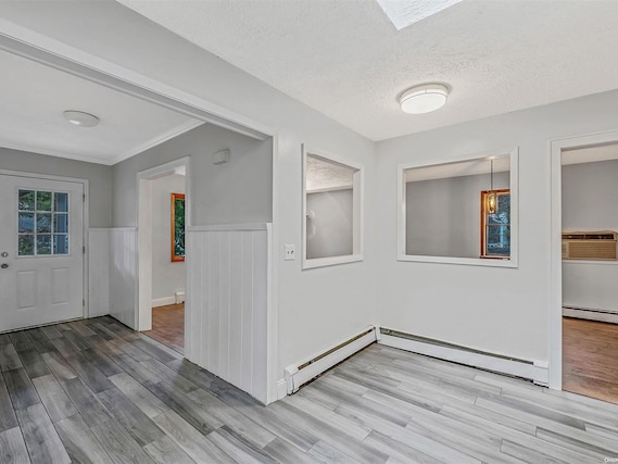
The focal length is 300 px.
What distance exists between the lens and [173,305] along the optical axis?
16.5ft

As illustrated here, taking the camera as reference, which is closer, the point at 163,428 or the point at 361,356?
the point at 163,428

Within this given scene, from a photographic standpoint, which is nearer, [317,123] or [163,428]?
[163,428]

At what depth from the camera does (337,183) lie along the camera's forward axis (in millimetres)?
5330

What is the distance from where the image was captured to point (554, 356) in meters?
2.53

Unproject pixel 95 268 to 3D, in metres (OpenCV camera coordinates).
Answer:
(-3.16, 0.54, 4.31)

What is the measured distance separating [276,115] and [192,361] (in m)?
2.35

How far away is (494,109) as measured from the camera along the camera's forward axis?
2678mm

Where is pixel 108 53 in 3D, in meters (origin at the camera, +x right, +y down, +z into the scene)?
(-0.95, -0.84, 1.38)

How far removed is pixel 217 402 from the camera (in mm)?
2197

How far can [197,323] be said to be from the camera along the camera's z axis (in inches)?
110

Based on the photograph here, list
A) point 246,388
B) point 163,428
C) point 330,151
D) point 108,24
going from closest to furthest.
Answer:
point 108,24 < point 163,428 < point 246,388 < point 330,151

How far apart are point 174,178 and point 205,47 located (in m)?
3.82

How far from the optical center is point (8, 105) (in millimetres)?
2565

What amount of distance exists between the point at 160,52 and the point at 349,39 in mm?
1037

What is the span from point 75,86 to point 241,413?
2730 millimetres

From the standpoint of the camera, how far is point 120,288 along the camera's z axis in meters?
4.12

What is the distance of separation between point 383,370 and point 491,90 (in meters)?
2.45

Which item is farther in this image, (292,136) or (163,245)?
(163,245)

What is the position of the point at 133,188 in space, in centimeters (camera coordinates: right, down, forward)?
(-237, -58, 396)

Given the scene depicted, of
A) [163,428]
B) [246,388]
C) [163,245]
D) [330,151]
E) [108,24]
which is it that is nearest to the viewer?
[108,24]

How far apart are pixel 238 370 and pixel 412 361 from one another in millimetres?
1670

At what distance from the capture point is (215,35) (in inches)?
65.3
